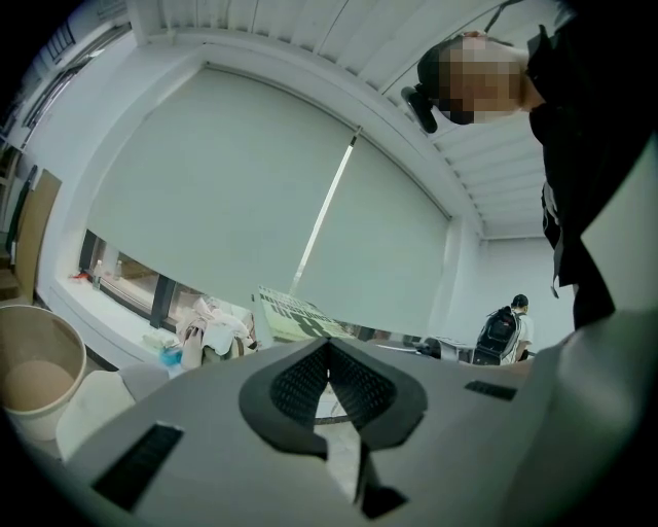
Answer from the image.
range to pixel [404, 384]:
5 cm
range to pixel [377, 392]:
6 cm
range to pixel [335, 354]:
9 cm
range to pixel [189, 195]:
60 cm
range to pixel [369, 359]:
7 cm
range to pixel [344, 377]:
9 cm
